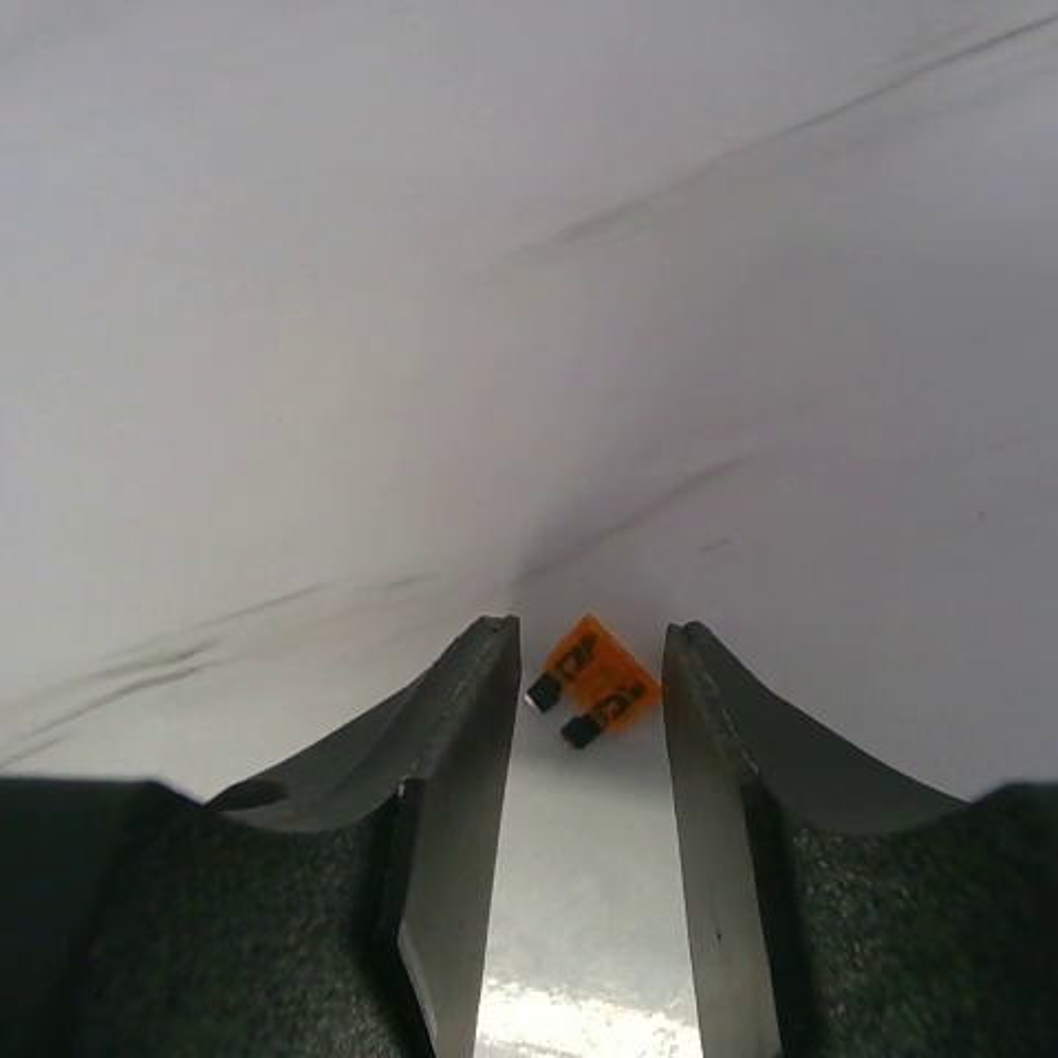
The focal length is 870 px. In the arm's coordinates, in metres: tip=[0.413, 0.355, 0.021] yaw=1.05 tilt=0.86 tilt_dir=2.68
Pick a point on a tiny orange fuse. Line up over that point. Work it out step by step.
Tiny orange fuse: pixel (591, 666)
Where the gripper would land: (574, 638)
Error right in the picture ≈ 0.004 m
Error up in the picture ≈ -0.005 m
Picture right, in the arm's axes = (cos(yaw), sin(yaw)) = (cos(1.05), sin(1.05)) = (0.498, 0.867)
Picture up, in the arm's axes = (-sin(yaw), cos(yaw)) = (-0.867, 0.498)
Move = error right × picture right + error up × picture up = 0.004 × (0.498, 0.867) + (-0.005) × (-0.867, 0.498) = (0.006, 0.001) m
New position = tip + move = (0.413, 0.355) + (0.006, 0.001) = (0.419, 0.356) m
Distance to move = √(0.006² + 0.001²) = 0.006 m
Lined up before the move (within 0.02 m)? 0.006 < 0.02, so yes
